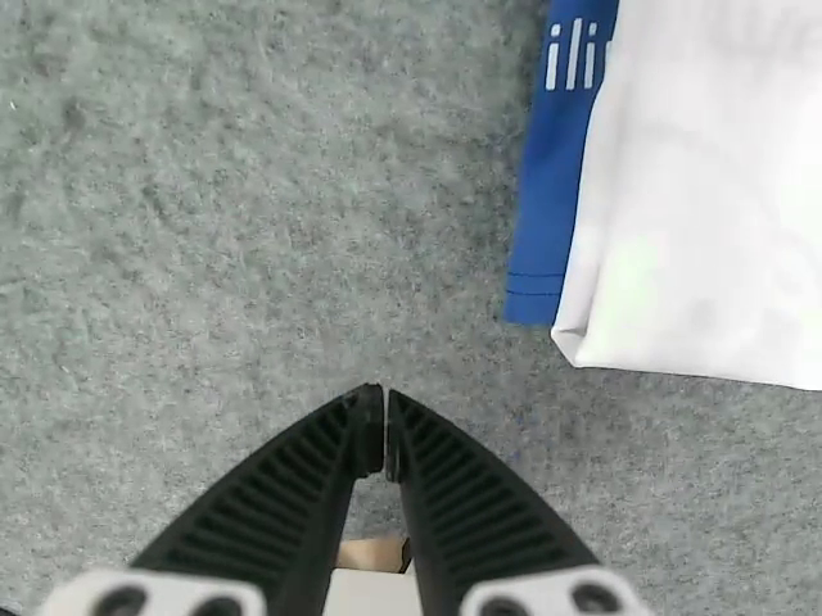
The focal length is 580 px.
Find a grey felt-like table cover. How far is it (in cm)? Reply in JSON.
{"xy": [194, 193], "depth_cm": 21.3}
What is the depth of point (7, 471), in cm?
26.0
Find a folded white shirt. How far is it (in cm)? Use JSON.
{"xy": [707, 193], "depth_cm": 16.2}
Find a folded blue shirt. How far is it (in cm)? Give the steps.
Location: (565, 168)
Opposite edges: (525, 153), (583, 164)
Size in the image = √((583 − 525)² + (164 − 153)²) = 59 px
Real size ≈ 1.9 cm
Distance = focal length × real size / size in the image = 580 × 1.9 / 59 = 18.7 cm
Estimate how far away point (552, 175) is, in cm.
17.9
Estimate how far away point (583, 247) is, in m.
0.176
